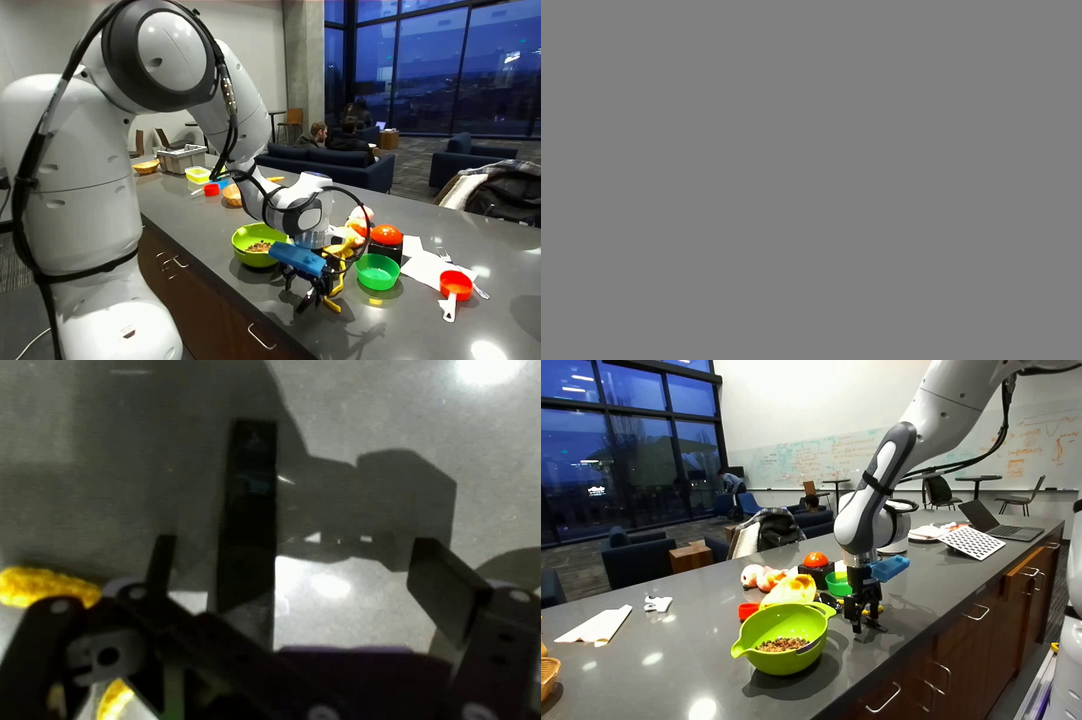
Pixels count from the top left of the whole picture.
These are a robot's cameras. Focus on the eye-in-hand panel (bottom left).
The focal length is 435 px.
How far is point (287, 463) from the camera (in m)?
0.155
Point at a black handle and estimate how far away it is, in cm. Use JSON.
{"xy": [248, 525], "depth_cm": 15.5}
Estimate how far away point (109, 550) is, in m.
0.157
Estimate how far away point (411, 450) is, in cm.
15.8
